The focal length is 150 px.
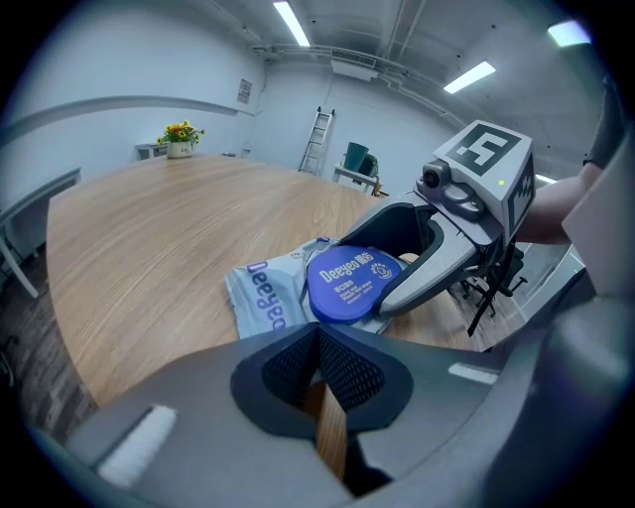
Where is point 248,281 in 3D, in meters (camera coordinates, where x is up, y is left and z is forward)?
(-0.024, 0.053, 0.109)

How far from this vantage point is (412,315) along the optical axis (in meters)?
0.14

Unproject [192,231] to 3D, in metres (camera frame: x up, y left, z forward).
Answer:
(0.023, 0.154, 0.155)

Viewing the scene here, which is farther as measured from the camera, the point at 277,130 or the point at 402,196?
the point at 277,130

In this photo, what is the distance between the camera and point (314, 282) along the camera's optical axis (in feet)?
0.37

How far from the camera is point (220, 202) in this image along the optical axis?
0.23 meters

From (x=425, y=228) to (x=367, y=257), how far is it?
7.2cm

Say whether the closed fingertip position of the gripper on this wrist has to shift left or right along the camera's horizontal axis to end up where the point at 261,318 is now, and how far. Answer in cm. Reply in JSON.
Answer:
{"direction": "left", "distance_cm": 4.6}

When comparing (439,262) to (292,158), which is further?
(292,158)

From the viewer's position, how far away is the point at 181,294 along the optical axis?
0.10m

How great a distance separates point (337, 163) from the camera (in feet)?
10.96

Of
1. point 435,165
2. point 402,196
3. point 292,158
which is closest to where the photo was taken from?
point 435,165

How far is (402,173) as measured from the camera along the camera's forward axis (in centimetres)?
314.7

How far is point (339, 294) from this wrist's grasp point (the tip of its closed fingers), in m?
0.02

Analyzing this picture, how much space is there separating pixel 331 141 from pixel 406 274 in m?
4.00

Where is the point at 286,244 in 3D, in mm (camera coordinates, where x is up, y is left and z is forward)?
(7, 38, 185)

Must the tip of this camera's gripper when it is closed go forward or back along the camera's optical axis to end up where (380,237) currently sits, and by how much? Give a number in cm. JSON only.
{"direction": "forward", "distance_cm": 6.1}

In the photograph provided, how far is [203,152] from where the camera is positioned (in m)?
2.27

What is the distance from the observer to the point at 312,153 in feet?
10.83

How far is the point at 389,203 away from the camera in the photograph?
15.5 cm

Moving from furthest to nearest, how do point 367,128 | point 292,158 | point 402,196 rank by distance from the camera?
point 292,158
point 367,128
point 402,196

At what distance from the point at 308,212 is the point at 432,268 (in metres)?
0.23

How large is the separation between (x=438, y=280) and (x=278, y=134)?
440.0 cm

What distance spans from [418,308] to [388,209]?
12.3cm

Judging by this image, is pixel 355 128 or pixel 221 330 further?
pixel 355 128

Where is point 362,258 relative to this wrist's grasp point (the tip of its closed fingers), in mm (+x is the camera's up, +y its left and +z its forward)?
(45, -39, 39)

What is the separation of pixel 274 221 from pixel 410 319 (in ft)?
0.72
